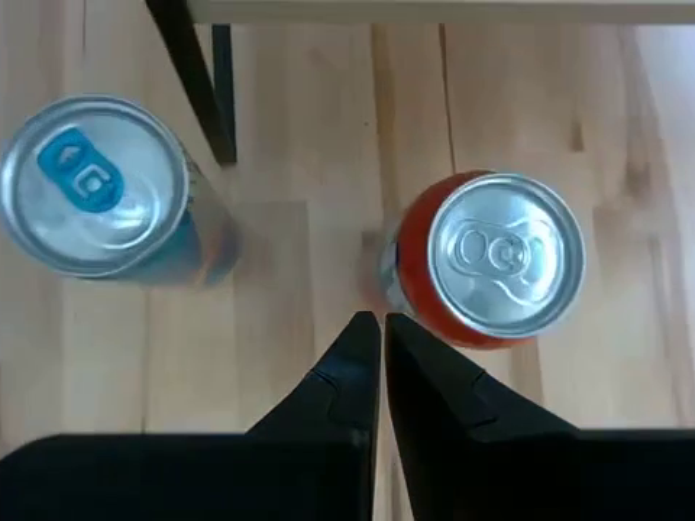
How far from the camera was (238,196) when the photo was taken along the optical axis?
268mm

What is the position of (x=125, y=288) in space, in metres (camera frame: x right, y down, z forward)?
(-0.122, 0.015, 0.256)

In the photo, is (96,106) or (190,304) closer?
(96,106)

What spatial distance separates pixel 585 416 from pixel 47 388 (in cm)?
30.6

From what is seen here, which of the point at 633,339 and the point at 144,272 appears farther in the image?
the point at 633,339

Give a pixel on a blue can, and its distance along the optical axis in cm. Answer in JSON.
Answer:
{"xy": [93, 185], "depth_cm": 13.2}

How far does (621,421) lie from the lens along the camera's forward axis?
11.20 inches

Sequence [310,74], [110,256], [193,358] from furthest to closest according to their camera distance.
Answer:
[310,74]
[193,358]
[110,256]

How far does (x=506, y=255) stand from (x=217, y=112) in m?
0.129

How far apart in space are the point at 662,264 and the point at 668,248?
0.44 inches

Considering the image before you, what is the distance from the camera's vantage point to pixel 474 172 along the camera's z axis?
6.41 inches

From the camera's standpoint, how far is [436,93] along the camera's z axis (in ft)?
0.948

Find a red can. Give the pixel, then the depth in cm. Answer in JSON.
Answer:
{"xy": [493, 261], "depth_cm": 15.6}

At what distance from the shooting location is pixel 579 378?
11.15 inches

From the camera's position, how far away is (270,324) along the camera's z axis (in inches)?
10.36

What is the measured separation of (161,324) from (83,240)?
0.135 m

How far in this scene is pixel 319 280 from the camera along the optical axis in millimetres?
269

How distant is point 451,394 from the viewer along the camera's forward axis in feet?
0.220

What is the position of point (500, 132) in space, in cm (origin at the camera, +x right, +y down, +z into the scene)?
(9.5, -8.0, 29.1)
